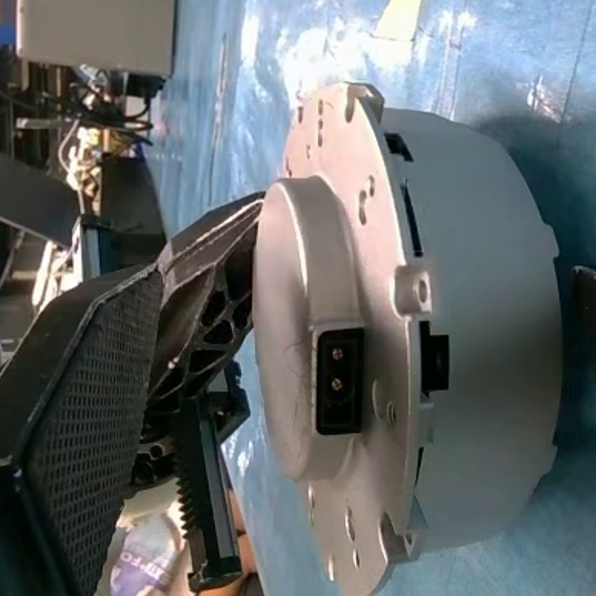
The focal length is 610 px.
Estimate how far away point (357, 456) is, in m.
0.096
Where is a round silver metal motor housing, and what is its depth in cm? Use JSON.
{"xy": [407, 303], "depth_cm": 8.1}
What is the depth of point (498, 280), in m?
0.086
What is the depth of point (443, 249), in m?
0.086
